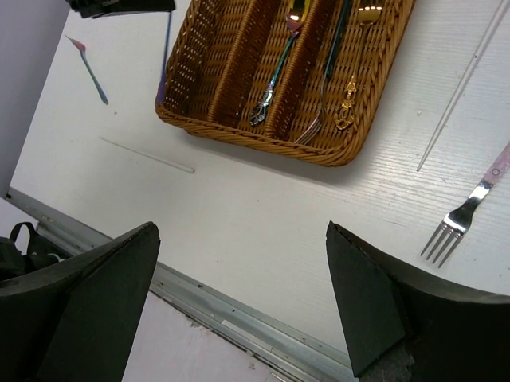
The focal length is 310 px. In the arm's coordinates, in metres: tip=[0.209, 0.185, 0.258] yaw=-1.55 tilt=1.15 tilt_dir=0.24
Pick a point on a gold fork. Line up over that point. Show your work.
Gold fork: pixel (370, 12)
Spot straight below the gripper: (338, 250)
Offset right in the image ~ 0.058 m
Offset up in the image ~ 0.291 m
Image right, in the arm's axes = (cos(yaw), sin(yaw)) = (cos(-1.55), sin(-1.55)) = (0.021, -1.000)
Image up, in the arm's axes = (-sin(yaw), cos(yaw)) = (1.000, 0.021)
Move = offset right * image right + offset up * image up = 0.058 * (0.021, -1.000) + 0.291 * (1.000, 0.021) = (0.292, -0.052) m
New position = tip + move = (0.209, 0.185) + (0.292, -0.052) = (0.501, 0.133) m
Distance to move = sqrt(0.292**2 + (-0.052)**2) = 0.297 m
Lined up to begin with (within 0.02 m)? 0.297 >= 0.02, so no
